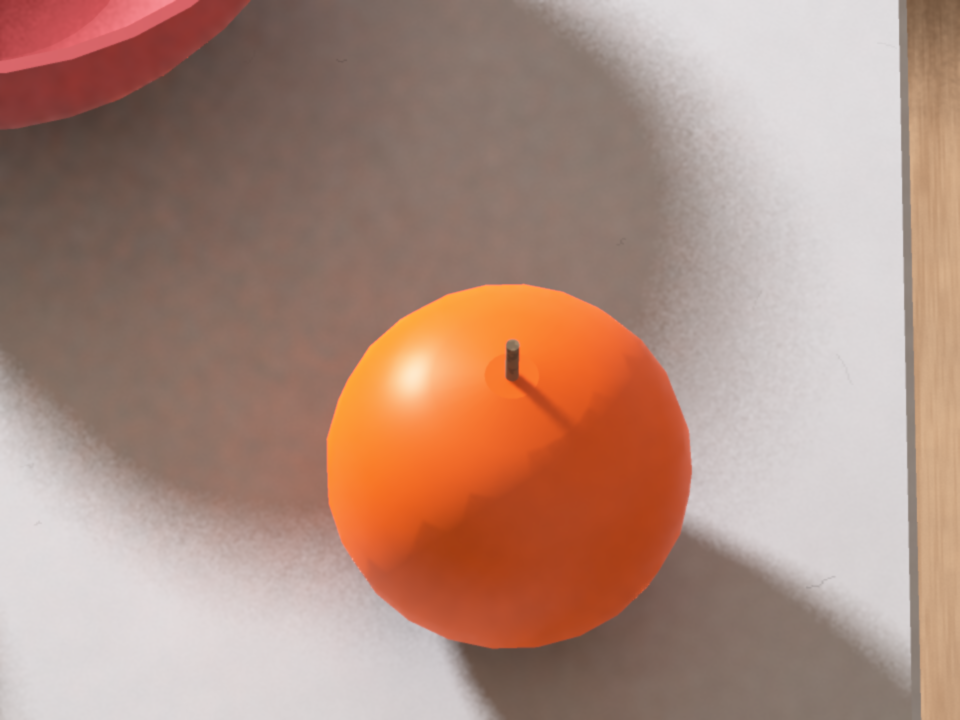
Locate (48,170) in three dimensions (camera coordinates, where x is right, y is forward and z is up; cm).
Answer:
(-8.9, 75.9, 3.9)

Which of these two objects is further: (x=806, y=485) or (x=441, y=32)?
(x=441, y=32)

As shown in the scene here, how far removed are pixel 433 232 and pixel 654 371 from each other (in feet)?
0.304

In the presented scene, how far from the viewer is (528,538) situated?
0.653 metres

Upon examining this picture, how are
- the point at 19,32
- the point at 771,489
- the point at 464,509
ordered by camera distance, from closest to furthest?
the point at 464,509, the point at 771,489, the point at 19,32

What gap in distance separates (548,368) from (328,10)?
0.497 feet

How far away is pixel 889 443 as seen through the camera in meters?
0.725

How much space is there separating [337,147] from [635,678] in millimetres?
138

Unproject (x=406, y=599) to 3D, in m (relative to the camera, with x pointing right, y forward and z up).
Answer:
(-0.013, 0.669, -0.044)

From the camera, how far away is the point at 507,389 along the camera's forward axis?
0.656 metres

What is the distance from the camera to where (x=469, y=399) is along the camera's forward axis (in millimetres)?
656

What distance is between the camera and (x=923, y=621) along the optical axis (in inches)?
67.83

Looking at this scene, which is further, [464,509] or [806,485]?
[806,485]

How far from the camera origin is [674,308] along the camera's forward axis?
74.2 cm

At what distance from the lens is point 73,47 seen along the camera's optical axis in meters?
0.706

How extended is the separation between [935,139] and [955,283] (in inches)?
3.50

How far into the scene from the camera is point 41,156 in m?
0.761

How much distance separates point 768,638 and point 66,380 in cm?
14.9

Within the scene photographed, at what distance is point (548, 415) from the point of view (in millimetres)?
655

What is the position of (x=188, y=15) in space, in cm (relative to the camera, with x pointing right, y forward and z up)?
(-5.7, 71.4, 6.7)

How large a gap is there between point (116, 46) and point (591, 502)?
135 mm

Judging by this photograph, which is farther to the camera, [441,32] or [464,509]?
[441,32]

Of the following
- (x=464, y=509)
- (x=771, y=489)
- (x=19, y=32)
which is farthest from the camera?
(x=19, y=32)
